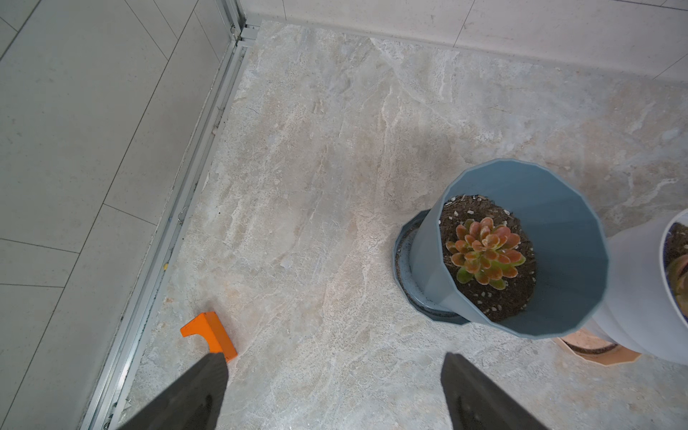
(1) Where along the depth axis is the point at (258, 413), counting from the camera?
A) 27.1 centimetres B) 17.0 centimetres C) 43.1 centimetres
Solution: A
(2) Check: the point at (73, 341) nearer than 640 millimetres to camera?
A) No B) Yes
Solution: B
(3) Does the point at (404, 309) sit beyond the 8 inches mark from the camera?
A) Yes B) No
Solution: A
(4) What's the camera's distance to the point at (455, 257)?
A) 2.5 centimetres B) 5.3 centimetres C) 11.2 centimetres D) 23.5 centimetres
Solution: D
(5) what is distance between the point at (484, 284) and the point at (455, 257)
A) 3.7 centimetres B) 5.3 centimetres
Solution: A
